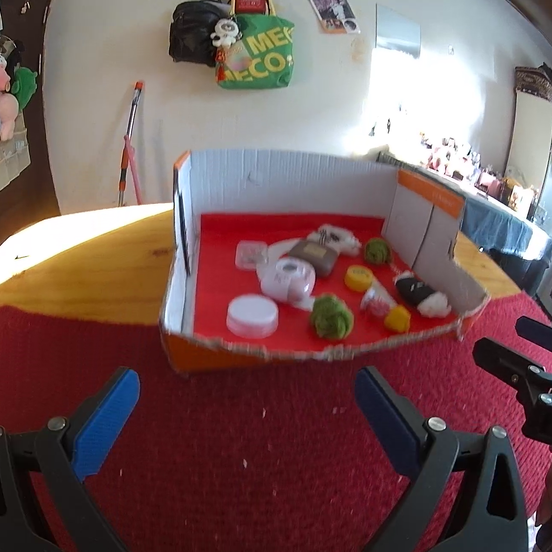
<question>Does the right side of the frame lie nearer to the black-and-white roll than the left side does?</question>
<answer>yes</answer>
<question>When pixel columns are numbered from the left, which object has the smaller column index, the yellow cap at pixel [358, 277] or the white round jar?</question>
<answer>the white round jar</answer>
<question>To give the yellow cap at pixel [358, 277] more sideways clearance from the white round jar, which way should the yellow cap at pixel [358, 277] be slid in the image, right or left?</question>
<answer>right</answer>
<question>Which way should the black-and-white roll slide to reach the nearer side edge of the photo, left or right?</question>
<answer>right</answer>
